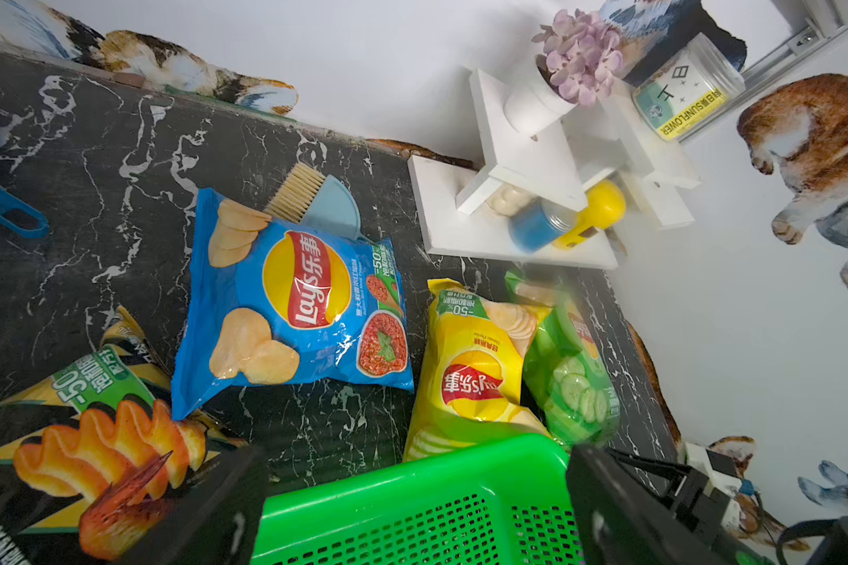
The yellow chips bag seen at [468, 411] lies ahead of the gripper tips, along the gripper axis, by 180 millimetres.
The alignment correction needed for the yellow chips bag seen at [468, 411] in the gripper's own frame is 46 millimetres right and 182 millimetres down.
